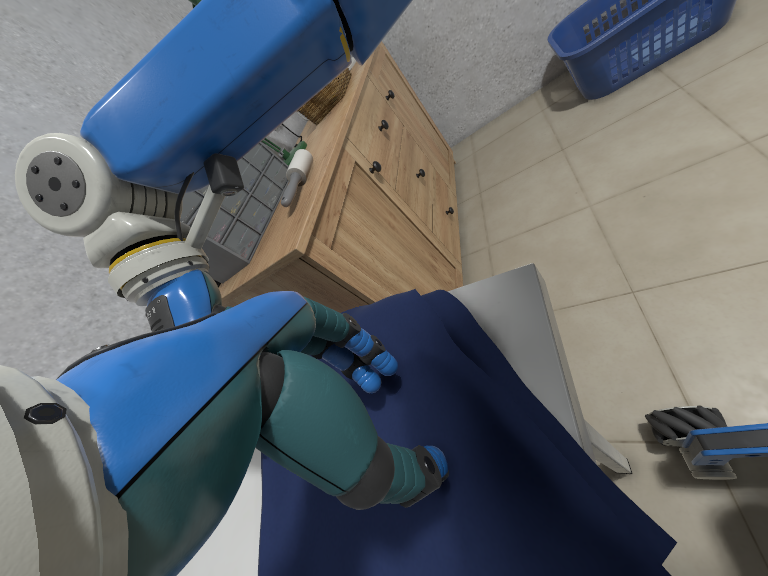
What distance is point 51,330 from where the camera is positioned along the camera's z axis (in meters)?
0.54

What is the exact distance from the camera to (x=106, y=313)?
23.87 inches

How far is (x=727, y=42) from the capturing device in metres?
1.00

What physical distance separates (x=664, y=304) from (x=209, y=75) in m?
1.07

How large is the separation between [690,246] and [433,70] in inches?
58.59

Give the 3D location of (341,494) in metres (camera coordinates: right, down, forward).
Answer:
(-0.013, 0.064, 0.085)

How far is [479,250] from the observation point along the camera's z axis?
1.29m

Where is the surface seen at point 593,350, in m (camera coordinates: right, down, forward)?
(0.613, 0.183, 0.811)

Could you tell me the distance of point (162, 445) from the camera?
0.155 feet

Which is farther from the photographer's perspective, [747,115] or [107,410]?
[747,115]

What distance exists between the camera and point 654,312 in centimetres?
76.3

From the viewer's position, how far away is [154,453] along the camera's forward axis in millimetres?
46

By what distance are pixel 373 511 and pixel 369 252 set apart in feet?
2.00

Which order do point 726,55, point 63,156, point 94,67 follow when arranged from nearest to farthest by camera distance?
1. point 63,156
2. point 94,67
3. point 726,55

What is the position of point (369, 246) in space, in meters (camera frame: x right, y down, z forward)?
(-0.039, -0.111, 0.740)

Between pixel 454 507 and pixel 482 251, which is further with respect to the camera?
pixel 482 251

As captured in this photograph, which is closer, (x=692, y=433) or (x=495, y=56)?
(x=692, y=433)

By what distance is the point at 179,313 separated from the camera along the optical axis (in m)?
0.20

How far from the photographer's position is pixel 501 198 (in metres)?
1.36

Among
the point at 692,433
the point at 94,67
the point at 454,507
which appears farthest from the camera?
the point at 94,67

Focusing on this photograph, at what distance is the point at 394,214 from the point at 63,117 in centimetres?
84.5

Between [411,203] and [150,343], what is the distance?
1017mm

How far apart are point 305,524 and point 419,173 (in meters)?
1.15
